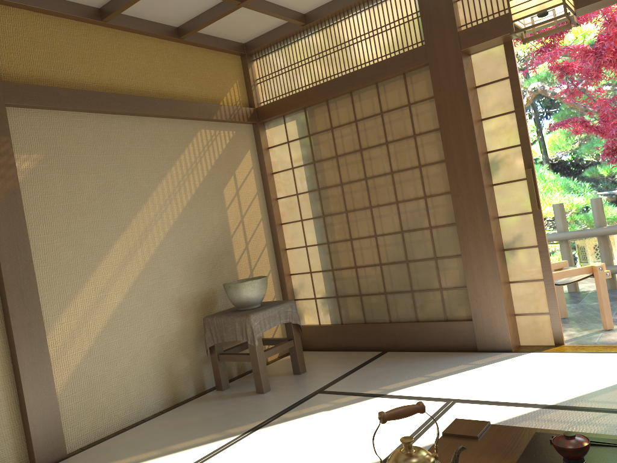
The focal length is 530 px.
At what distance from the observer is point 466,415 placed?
2873 millimetres

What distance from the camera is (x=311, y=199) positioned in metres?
4.96

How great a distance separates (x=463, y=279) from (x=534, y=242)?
589 mm

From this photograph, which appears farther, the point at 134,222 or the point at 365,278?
the point at 365,278

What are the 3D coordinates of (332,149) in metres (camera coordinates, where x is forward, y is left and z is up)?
(4.76, -0.22, 0.73)

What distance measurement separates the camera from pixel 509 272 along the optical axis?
405 centimetres

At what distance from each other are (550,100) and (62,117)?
8182 mm

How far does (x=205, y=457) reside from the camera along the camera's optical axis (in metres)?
2.92

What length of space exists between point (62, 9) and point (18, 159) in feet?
3.68

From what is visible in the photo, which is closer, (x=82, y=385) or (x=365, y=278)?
(x=82, y=385)

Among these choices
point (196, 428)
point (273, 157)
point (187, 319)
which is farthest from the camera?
point (273, 157)

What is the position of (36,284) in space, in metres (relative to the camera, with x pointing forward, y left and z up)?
(3.30, 1.68, -0.33)

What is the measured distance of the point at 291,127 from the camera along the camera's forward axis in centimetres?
501

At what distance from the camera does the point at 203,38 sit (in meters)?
4.72

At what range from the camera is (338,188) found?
477cm

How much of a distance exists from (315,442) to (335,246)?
2230 mm

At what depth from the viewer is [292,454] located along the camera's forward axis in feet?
9.05

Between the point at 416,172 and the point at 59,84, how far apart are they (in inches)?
107

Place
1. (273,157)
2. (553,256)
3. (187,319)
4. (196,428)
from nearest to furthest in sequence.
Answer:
(196,428) → (187,319) → (273,157) → (553,256)

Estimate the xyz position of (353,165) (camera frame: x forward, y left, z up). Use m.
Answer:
(4.65, -0.39, 0.57)

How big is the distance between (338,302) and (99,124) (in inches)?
98.6

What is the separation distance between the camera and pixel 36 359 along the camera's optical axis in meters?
3.24

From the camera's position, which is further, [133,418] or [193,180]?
[193,180]
